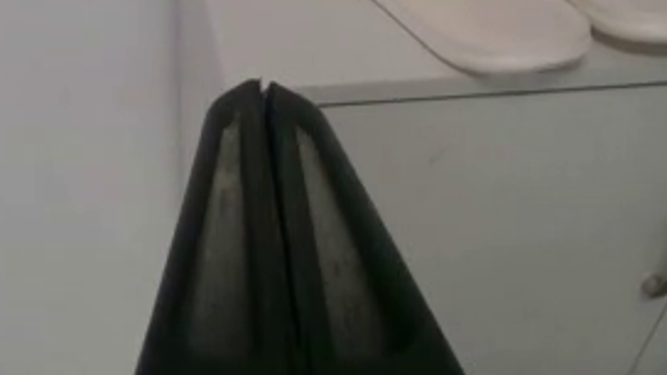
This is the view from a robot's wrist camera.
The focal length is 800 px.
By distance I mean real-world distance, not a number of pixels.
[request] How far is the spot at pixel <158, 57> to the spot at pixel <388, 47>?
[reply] 0.287 meters
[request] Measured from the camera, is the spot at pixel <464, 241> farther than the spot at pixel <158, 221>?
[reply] No
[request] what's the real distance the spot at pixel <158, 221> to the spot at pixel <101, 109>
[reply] 0.116 meters
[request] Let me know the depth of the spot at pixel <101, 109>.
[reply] 0.568 meters
